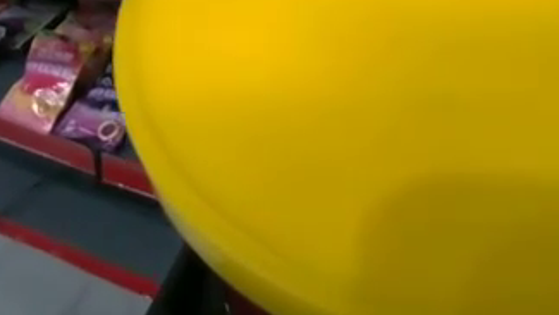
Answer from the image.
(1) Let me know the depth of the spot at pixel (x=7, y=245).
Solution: Approximately 1348 mm.
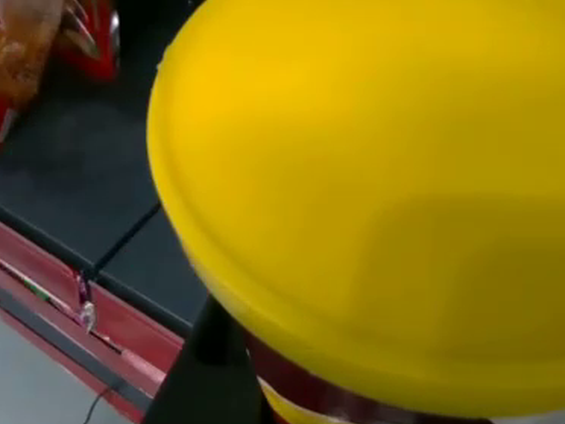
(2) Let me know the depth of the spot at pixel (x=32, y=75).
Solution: Approximately 470 mm.
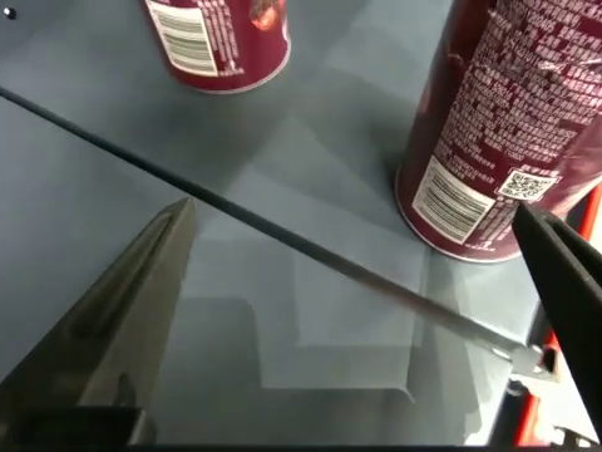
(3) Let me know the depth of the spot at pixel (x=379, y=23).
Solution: Approximately 241 mm.
